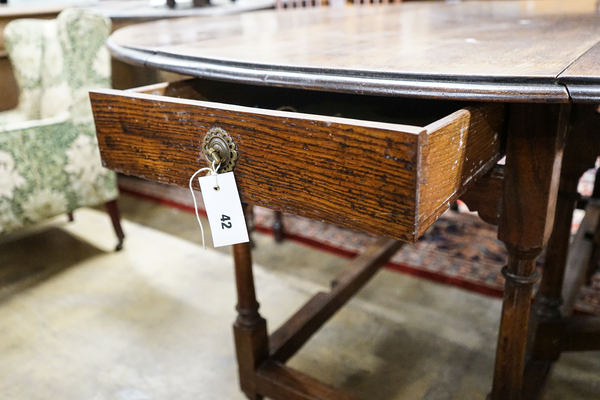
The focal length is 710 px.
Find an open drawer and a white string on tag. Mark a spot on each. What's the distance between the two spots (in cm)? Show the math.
Open drawer: at (309, 148), depth: about 69.7 cm
White string on tag: at (193, 195), depth: about 78.4 cm
Difference in the image plane: about 13.4 cm
Depth difference = 78.4 - 69.7 = 8.7 cm
Distance = sqrt(difference in the image plane^2 + depth difference^2) = sqrt(13.4^2 + 8.7^2) = 16.0 cm
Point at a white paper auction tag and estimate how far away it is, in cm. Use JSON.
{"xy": [224, 210], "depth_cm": 78.4}
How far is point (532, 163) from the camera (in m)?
0.794
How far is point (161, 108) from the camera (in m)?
0.790
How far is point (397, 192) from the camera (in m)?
0.655
